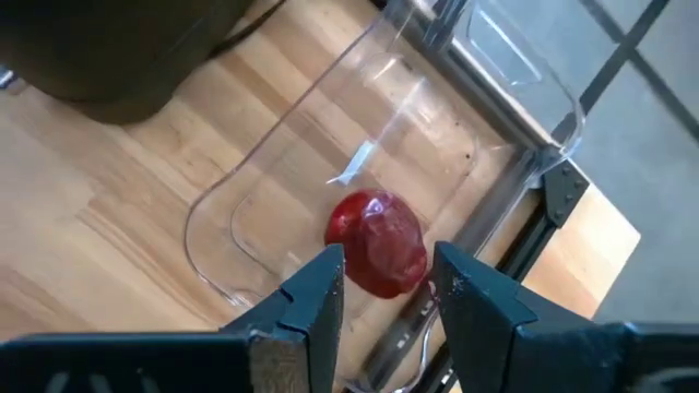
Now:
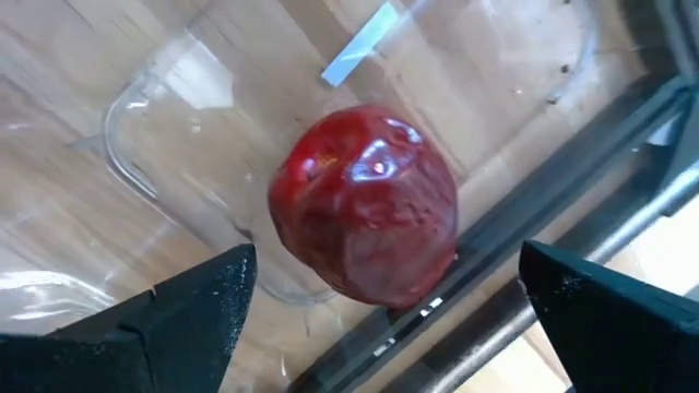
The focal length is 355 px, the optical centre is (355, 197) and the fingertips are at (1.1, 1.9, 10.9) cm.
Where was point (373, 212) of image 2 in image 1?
[377, 227]
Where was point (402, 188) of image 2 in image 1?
[388, 215]
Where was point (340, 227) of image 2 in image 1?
[364, 237]
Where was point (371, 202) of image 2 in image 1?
[375, 223]
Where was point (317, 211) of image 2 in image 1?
[352, 234]
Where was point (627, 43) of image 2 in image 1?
[502, 141]
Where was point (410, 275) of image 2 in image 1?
[402, 262]
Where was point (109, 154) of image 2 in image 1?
[232, 236]
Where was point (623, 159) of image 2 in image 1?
[519, 198]
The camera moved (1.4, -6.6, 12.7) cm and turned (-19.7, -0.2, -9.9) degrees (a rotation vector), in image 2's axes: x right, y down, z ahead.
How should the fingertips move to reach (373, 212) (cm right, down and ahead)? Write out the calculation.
In image 1: (377, 227)
Lens distortion: small
Without the rotation = (377, 227) rotated by (19.7, 0.2, 9.9) degrees = (384, 107)
Disparity in y = 107 - 212 = -105 px
Pixels from centre = 107 - 197 = -90 px
Depth = (focal length × move down - pixels from centre × move ahead) / disparity = (355 × (-6.6) - (-90) × 12.7) / (-105) = (-2343 - (-1143)) / (-105) = -1200 / (-105) = 11.4 cm
Right of the camera = (x - centre x) × depth / focal length = (373 - 355) × 11.4 / 355 = 0.6 cm
Down from the camera = (y - centre y) × depth / focal length = (212 - 197) × 11.4 / 355 = 0.5 cm
Offset = (right, down, depth) - fingertips = (0.6, 0.5, 11.4) - (1.1, 1.9, 10.9) = (-0.5, -1.4, 0.5) cm
Would the fingertips close on that exact spot? maybe
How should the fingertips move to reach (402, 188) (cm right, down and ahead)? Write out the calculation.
In image 1: (388, 215)
Lens distortion: small
Without the rotation = (388, 215) rotated by (19.7, 0.2, 9.9) degrees = (398, 96)
Disparity in y = 96 - 188 = -92 px
Pixels from centre = 96 - 197 = -101 px
Depth = (focal length × move down - pixels from centre × move ahead) / disparity = (355 × (-6.6) - (-101) × 12.7) / (-92) = (-2343 - (-1282.7)) / (-92) = -1060.3 / (-92) = 11.5 cm
Right of the camera = (x - centre x) × depth / focal length = (402 - 355) × 11.5 / 355 = 1.5 cm
Down from the camera = (y - centre y) × depth / focal length = (188 - 197) × 11.5 / 355 = -0.3 cm
Offset = (right, down, depth) - fingertips = (1.5, -0.3, 11.5) - (1.1, 1.9, 10.9) = (0.4, -2.2, 0.6) cm
Would the fingertips close on that exact spot? no
